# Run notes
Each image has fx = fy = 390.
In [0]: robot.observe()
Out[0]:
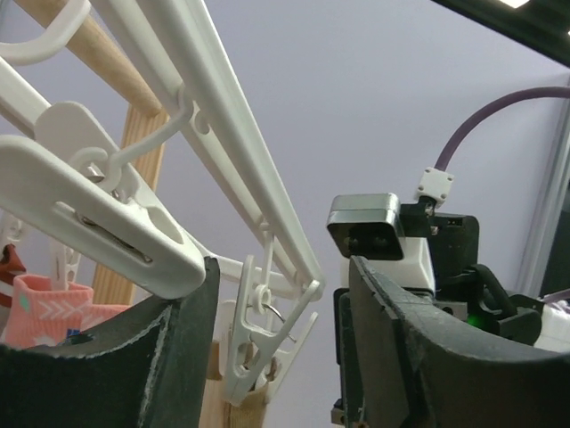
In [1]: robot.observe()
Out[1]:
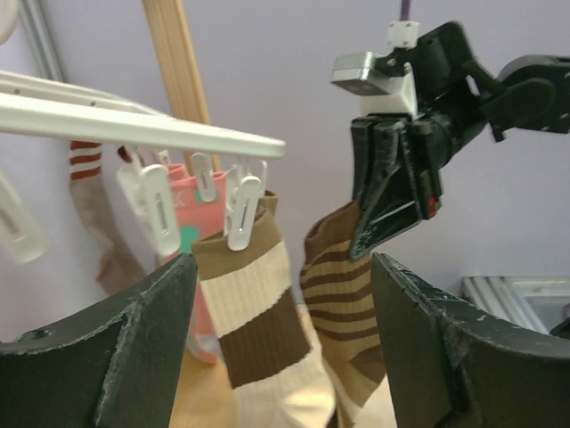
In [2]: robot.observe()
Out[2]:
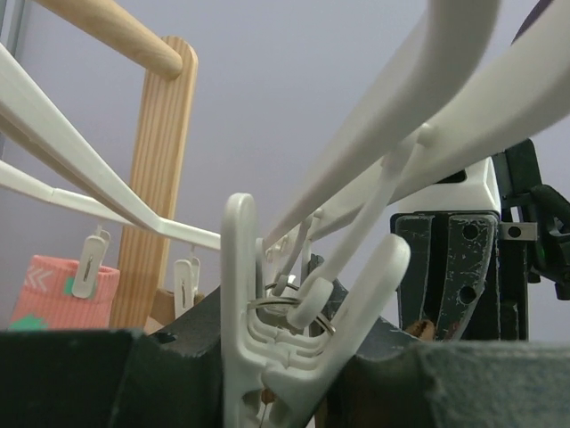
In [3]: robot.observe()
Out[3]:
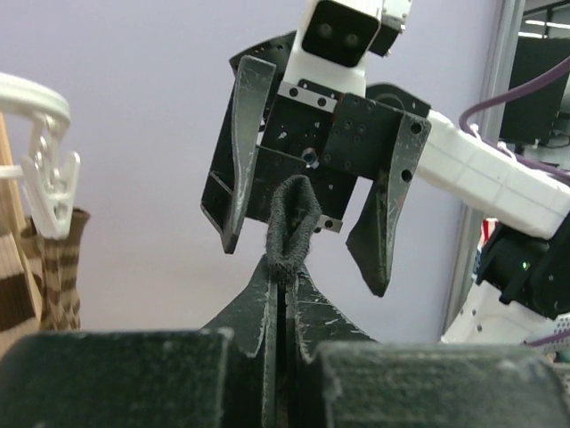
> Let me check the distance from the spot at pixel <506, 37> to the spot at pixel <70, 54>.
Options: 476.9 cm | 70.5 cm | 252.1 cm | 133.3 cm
70.5 cm
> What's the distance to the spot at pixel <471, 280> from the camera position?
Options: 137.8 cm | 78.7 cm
78.7 cm
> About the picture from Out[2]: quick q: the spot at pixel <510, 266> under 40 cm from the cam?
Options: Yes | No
Yes
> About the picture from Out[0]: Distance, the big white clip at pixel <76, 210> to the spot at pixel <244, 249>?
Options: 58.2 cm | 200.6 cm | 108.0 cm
58.2 cm
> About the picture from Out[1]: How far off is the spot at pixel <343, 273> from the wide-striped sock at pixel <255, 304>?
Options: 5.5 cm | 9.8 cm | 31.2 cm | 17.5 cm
9.8 cm
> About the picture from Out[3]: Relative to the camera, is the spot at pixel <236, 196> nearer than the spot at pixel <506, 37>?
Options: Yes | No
Yes
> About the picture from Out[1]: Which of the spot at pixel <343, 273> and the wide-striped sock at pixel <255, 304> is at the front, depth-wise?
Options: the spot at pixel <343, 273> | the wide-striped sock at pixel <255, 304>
the wide-striped sock at pixel <255, 304>
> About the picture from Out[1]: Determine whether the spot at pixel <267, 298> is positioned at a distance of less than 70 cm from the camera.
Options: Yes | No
Yes
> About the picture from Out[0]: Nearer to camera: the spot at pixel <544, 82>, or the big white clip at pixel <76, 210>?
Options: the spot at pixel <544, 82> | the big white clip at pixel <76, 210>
the big white clip at pixel <76, 210>
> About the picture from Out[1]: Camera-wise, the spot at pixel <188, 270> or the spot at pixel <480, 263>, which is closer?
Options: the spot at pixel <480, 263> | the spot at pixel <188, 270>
the spot at pixel <188, 270>
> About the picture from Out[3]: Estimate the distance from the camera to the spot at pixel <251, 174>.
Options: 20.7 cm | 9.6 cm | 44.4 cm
20.7 cm
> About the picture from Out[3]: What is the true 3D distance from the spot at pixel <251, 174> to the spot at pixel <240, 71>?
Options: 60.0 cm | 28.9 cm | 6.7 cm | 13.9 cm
6.7 cm
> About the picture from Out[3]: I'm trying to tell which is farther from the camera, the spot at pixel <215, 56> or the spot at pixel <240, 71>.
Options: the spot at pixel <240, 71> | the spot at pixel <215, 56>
the spot at pixel <215, 56>
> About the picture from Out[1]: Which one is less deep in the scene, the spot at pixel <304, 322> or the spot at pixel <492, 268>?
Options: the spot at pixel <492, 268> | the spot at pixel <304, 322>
the spot at pixel <304, 322>
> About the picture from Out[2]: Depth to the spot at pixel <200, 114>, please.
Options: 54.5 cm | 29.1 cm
54.5 cm
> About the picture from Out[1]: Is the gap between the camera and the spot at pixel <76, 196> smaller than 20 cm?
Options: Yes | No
No
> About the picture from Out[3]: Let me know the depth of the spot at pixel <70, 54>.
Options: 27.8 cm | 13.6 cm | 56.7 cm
56.7 cm
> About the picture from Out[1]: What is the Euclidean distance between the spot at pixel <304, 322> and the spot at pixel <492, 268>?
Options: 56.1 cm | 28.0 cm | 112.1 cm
56.1 cm
